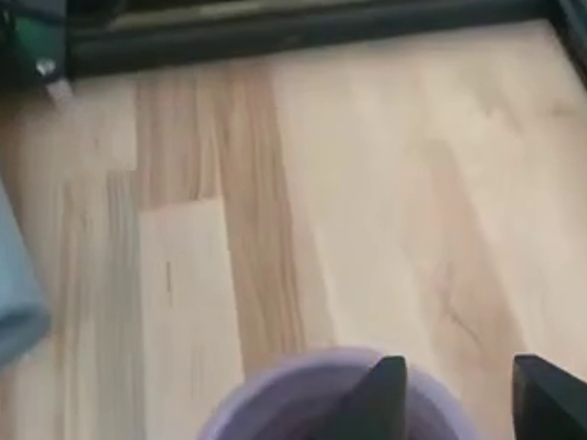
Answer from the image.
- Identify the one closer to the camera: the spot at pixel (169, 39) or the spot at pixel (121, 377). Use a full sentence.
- Comparing the spot at pixel (169, 39) with the spot at pixel (121, 377), the nearer to the camera is the spot at pixel (121, 377).
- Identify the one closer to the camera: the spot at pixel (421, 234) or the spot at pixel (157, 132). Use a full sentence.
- Comparing the spot at pixel (421, 234) with the spot at pixel (157, 132), the nearer to the camera is the spot at pixel (421, 234).
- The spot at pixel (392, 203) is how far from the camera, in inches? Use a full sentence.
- The spot at pixel (392, 203) sits 13.2 inches from the camera.
